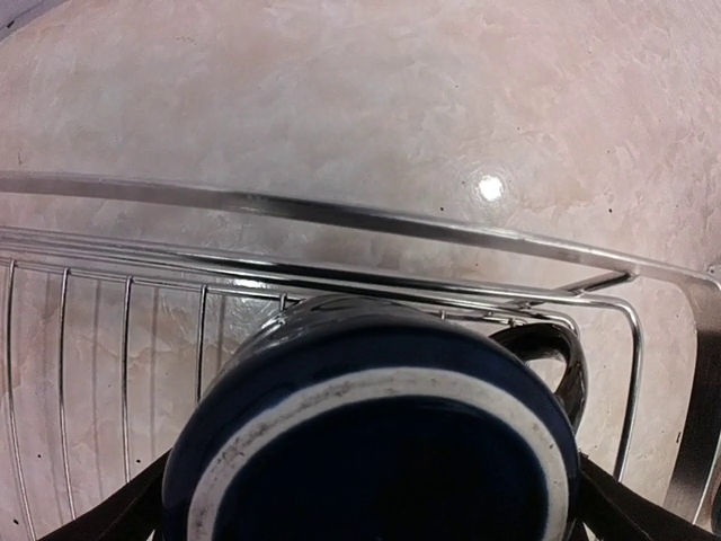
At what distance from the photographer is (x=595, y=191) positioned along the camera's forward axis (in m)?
0.192

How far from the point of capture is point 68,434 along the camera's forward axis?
0.145 m

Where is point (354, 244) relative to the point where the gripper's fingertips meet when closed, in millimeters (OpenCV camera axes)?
(-4, -62, 76)

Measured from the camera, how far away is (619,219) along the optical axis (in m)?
0.195

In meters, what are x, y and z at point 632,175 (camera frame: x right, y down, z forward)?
(0.164, -0.058, 0.198)

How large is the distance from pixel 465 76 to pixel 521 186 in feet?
0.207

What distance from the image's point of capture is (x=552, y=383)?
184mm

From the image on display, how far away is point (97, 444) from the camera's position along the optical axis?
14.7 centimetres

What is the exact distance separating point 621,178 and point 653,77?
0.103 metres

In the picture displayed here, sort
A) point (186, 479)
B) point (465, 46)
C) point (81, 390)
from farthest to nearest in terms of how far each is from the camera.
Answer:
point (465, 46)
point (81, 390)
point (186, 479)

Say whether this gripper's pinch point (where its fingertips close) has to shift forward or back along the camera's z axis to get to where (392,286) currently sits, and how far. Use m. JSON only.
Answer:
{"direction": "forward", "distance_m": 0.078}

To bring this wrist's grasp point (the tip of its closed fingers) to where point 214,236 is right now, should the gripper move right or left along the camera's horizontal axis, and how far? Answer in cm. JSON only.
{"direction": "left", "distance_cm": 6.4}

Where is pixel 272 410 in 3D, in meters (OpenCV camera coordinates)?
(-0.013, 0.021, 0.055)

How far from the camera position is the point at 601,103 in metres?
0.197

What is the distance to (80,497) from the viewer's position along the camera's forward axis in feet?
0.471

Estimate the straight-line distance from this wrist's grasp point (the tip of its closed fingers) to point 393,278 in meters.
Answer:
0.092

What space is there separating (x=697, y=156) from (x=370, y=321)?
1.002ft

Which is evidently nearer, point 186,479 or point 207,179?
point 186,479

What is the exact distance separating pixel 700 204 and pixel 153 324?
34.4 centimetres

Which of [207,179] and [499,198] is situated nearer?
[207,179]

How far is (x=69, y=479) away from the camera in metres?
0.143

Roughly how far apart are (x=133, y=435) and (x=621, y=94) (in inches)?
13.15

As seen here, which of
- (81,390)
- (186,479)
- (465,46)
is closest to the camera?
(186,479)

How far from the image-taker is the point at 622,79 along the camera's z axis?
20.2 centimetres

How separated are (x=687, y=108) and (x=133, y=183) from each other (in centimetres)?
36.6

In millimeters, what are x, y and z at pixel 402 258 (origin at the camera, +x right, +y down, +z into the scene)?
(18, -6, 173)

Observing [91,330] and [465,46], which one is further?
[465,46]
